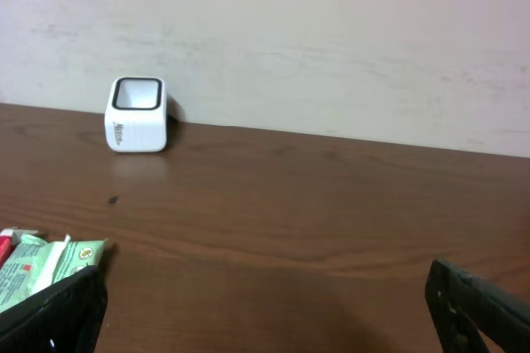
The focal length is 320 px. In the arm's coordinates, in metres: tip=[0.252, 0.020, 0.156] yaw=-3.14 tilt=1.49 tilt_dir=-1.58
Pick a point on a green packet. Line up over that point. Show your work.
Green packet: pixel (43, 261)
Where the gripper would land: below the image
Error right in the image ~ -0.177 m
Error up in the image ~ 0.131 m
Image right, in the arm's axes = (cos(yaw), sin(yaw)) = (cos(-3.14), sin(-3.14)) = (-1.000, -0.002)
Image up, in the arm's axes = (-sin(yaw), cos(yaw)) = (0.002, -1.000)
Move = error right * image right + error up * image up = -0.177 * (-1.000, -0.002) + 0.131 * (0.002, -1.000) = (0.177, -0.131) m
Target = tip + move = (0.252, 0.020) + (0.177, -0.131) = (0.429, -0.111) m
Length of the move = sqrt(0.177**2 + (-0.131)**2) = 0.220 m
Lined up already (within 0.02 m)? 0.220 >= 0.02, so no
